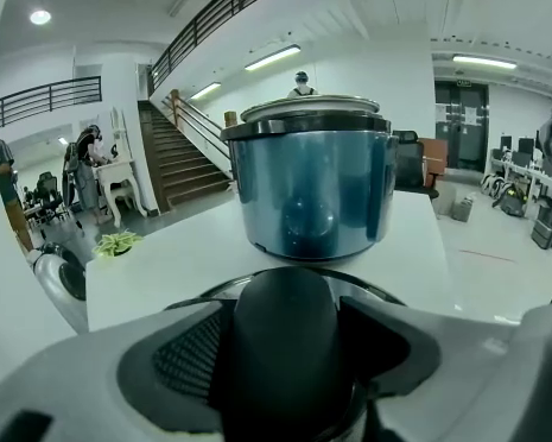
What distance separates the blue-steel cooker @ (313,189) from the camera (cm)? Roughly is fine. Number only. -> 19
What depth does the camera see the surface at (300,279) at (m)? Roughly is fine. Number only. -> 0.11
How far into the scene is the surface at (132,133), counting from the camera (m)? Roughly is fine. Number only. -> 1.75
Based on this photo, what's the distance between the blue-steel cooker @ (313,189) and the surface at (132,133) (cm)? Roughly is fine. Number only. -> 263
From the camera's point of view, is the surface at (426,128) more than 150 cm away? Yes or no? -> yes
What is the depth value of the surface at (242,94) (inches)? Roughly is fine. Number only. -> 148
